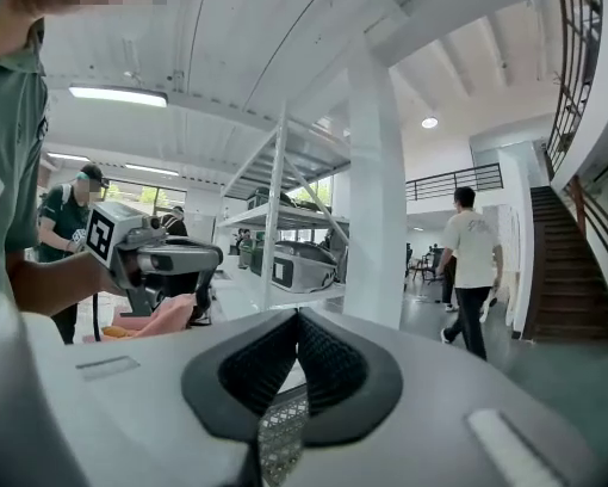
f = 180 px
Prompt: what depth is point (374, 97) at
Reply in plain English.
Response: The camera sees point (374, 97) at a depth of 32.0 inches.

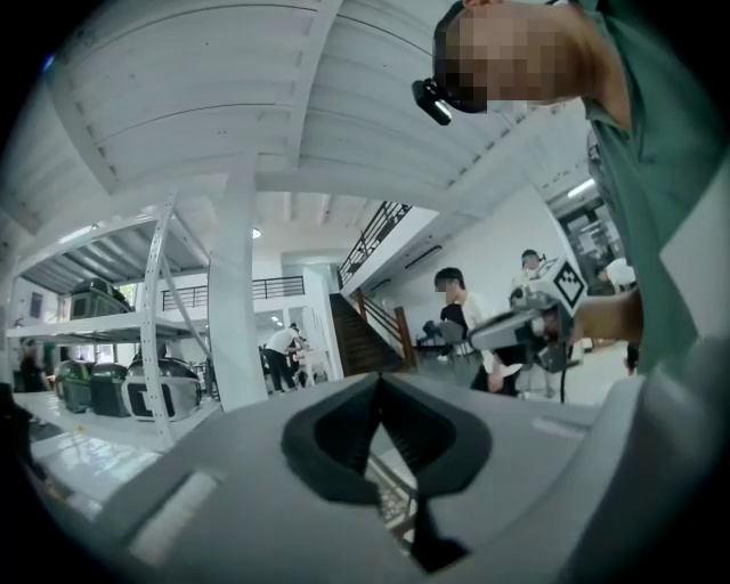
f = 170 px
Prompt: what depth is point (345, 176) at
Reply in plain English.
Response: The camera sees point (345, 176) at a depth of 58.1 inches.

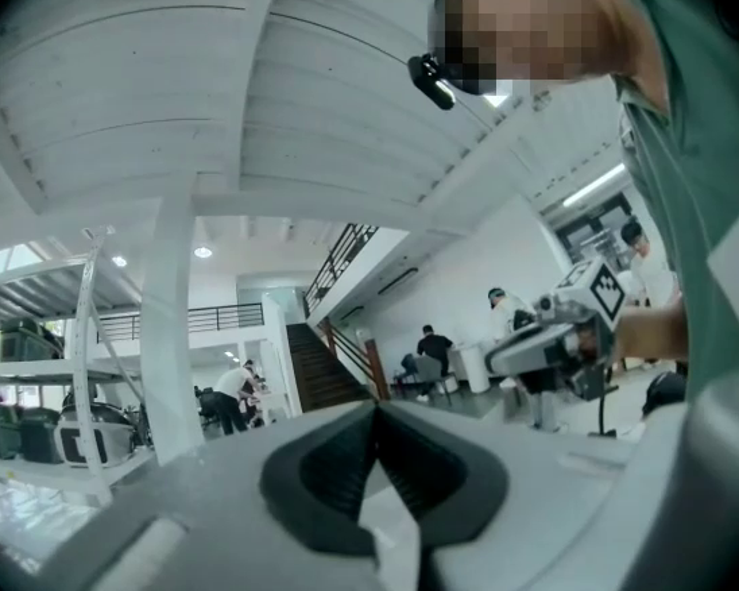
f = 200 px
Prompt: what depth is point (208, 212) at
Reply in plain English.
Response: The camera sees point (208, 212) at a depth of 53.2 inches.

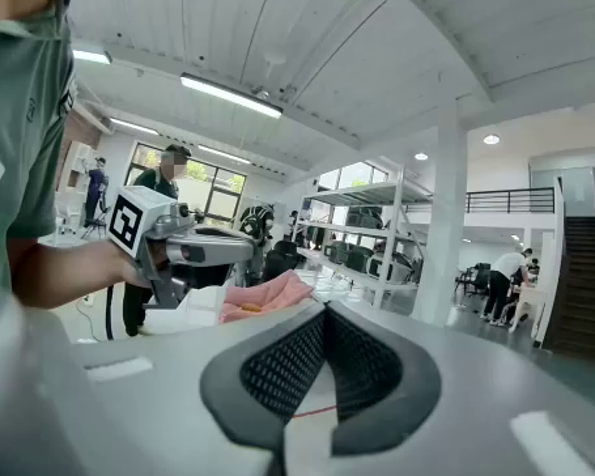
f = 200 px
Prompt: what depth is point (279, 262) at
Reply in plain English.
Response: The camera sees point (279, 262) at a depth of 104.2 inches.

